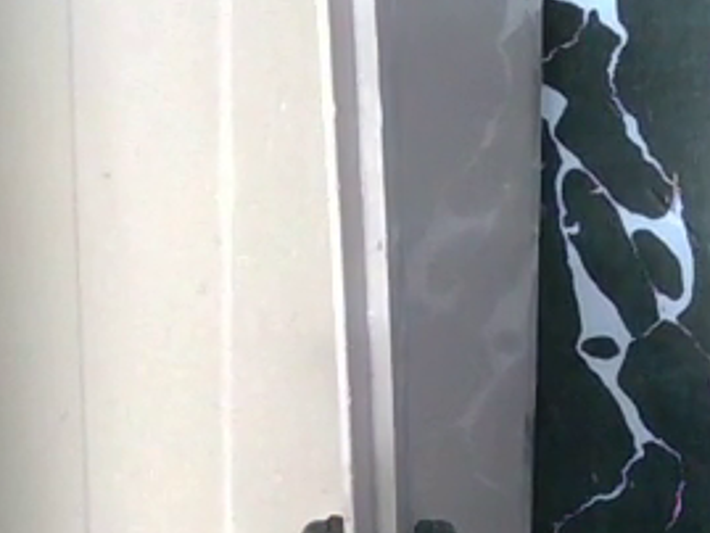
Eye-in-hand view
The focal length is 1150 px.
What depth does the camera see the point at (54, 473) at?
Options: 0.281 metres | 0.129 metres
0.281 metres
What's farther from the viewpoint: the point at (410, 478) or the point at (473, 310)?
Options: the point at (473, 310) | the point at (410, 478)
the point at (473, 310)
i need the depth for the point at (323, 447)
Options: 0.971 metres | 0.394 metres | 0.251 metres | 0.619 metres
0.251 metres
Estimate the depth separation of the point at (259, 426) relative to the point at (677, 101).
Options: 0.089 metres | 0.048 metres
0.048 metres
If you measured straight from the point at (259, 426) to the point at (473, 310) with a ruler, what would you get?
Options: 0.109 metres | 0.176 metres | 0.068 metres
0.109 metres
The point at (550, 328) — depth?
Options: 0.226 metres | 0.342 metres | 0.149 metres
0.226 metres
